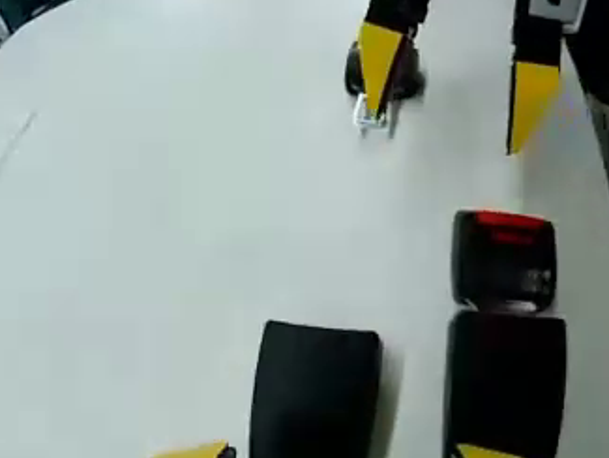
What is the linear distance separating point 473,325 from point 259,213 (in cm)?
13.7

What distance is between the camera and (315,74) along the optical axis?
0.29m

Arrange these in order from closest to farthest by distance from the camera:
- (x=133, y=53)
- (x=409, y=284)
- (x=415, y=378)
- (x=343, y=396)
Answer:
(x=343, y=396) < (x=415, y=378) < (x=409, y=284) < (x=133, y=53)

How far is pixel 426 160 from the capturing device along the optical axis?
231 millimetres

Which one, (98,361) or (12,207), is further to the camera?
(12,207)

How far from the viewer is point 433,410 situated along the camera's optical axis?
0.517 ft

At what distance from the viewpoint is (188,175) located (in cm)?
26.2

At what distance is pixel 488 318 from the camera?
0.14 m

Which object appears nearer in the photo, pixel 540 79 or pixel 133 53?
pixel 540 79

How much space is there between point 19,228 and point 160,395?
0.712 feet

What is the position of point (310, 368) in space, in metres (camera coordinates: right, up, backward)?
(0.002, -0.055, -0.149)

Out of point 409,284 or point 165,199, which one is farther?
point 165,199

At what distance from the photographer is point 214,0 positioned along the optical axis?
1.385 feet

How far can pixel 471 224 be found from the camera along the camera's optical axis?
172mm

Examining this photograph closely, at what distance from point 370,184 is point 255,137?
0.295ft

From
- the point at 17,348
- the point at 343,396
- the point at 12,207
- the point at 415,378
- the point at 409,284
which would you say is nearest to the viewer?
the point at 343,396

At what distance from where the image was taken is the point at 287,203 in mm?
232

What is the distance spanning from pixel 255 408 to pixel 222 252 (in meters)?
0.10

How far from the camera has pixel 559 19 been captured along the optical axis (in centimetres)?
13.1

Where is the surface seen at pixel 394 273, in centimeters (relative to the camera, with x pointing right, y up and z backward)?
(4.6, -2.2, -19.7)

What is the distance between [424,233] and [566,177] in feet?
0.34

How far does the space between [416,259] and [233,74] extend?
0.736ft

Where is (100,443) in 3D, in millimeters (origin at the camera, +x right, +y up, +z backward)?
(-116, -116, -176)
